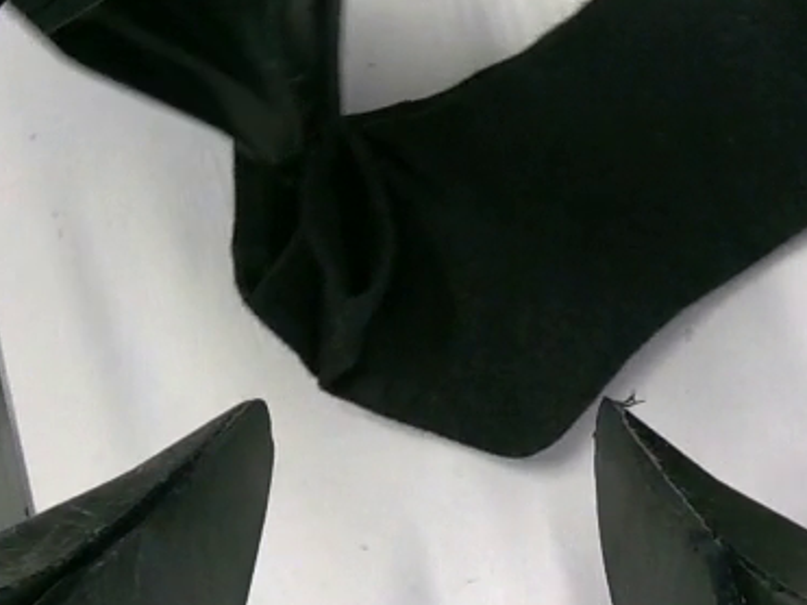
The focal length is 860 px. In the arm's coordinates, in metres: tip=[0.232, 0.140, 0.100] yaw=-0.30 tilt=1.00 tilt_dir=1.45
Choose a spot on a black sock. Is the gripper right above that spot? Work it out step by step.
Black sock: pixel (660, 153)
Spot straight below the gripper: (528, 418)
Error right in the image ≈ 0.037 m
Error up in the image ≈ 0.070 m
Image right, in the arm's axes = (cos(yaw), sin(yaw)) = (cos(-0.30), sin(-0.30)) = (0.955, -0.296)
Image up, in the arm's axes = (-sin(yaw), cos(yaw)) = (0.296, 0.955)
Move = error right * image right + error up * image up = 0.037 * (0.955, -0.296) + 0.070 * (0.296, 0.955) = (0.056, 0.056) m
Goal = tip + move = (0.232, 0.140) + (0.056, 0.056) = (0.288, 0.196) m
Length of the move = sqrt(0.056^2 + 0.056^2) = 0.079 m
Lined up (within 0.02 m)? 0.079 >= 0.02, so no
